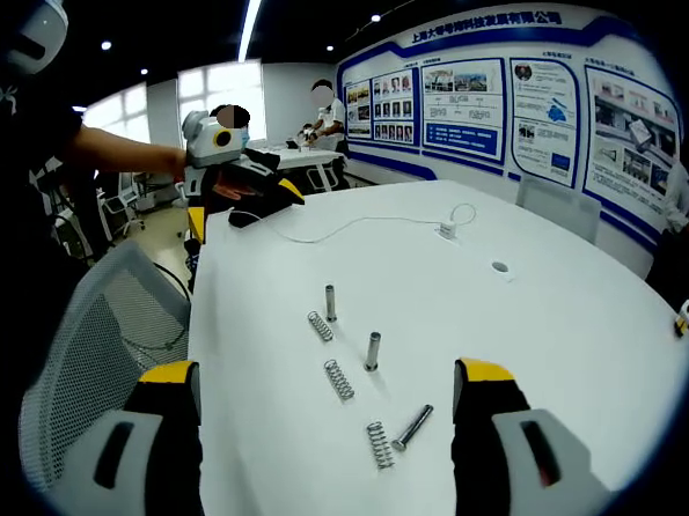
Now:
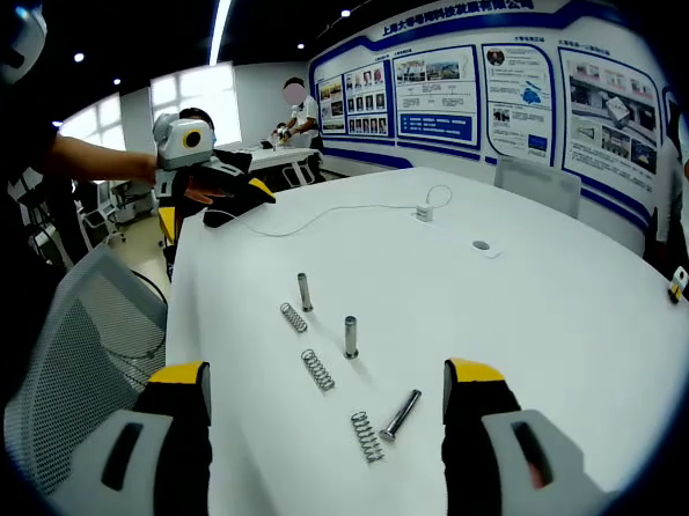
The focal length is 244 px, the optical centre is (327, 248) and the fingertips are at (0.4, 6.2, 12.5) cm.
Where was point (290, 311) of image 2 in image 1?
[317, 320]
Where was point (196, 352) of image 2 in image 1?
[215, 352]
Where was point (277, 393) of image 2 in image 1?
[298, 399]
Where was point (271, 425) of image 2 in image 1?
[290, 429]
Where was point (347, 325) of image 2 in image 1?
[372, 340]
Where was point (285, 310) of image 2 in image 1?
[312, 318]
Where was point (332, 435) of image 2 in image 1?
[347, 443]
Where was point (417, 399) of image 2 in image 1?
[429, 413]
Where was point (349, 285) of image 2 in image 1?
[373, 298]
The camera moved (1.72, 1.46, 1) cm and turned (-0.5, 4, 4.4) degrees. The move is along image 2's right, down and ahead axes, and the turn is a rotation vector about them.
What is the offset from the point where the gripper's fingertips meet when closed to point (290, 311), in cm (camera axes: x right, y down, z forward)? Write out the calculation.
Match in image 1: (317, 320)
Lens distortion: too large to triangulate
Depth by eye ≈ 32.0 cm
Right of the camera ≈ -5.0 cm
Down from the camera ≈ 8.6 cm
Offset = (right, down, depth) − fingertips = (-5.0, 8.6, 32.0) − (0.4, 6.2, 12.5) = (-5.4, 2.4, 19.5) cm
Would the fingertips close on that exact spot? no
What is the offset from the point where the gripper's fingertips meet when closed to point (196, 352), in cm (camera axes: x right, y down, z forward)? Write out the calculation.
Match in image 1: (215, 352)
Lens distortion: too large to triangulate
Depth by eye ≈ 26.6 cm
Right of the camera ≈ -17.2 cm
Down from the camera ≈ 13.6 cm
Offset = (right, down, depth) − fingertips = (-17.2, 13.6, 26.6) − (0.4, 6.2, 12.5) = (-17.6, 7.4, 14.1) cm
Would the fingertips close on that exact spot? no
